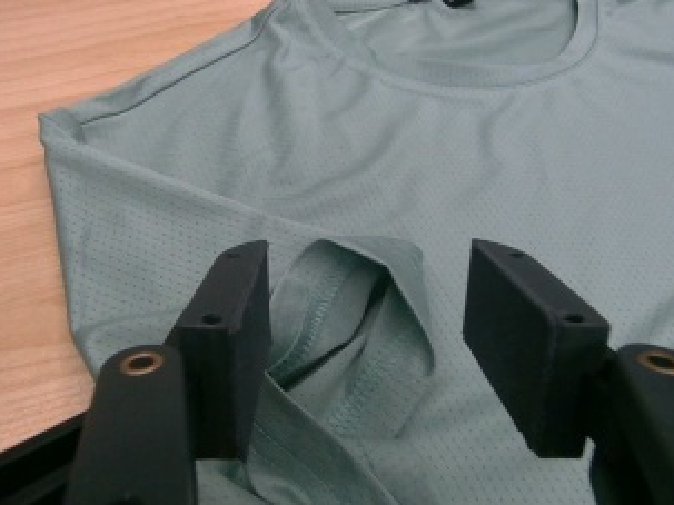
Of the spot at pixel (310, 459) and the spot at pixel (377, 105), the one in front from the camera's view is the spot at pixel (310, 459).
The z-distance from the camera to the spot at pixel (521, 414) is 8 centimetres.
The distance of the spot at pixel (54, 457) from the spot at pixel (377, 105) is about 20 centimetres.
